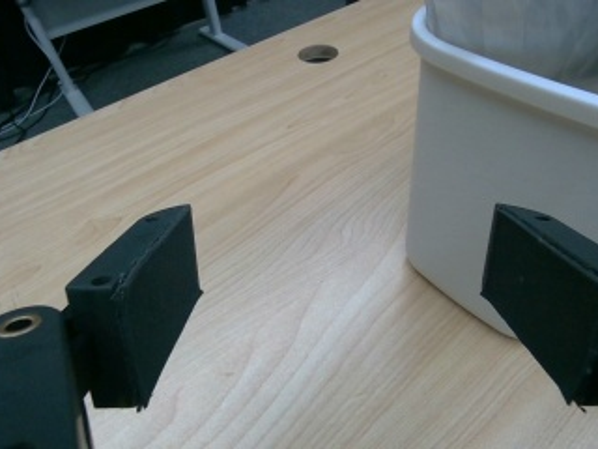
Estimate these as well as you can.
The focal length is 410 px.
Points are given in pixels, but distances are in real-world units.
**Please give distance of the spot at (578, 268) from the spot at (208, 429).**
Just about 20.5 cm.

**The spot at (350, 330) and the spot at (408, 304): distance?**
My estimate is 4.1 cm.

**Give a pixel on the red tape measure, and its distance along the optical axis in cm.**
There isn't a red tape measure in this view.

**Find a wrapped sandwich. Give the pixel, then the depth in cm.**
I don't see the wrapped sandwich anywhere in the frame.

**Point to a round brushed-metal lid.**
There isn't a round brushed-metal lid in this view.

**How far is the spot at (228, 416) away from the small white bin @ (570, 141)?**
Somewhere around 20.2 cm.

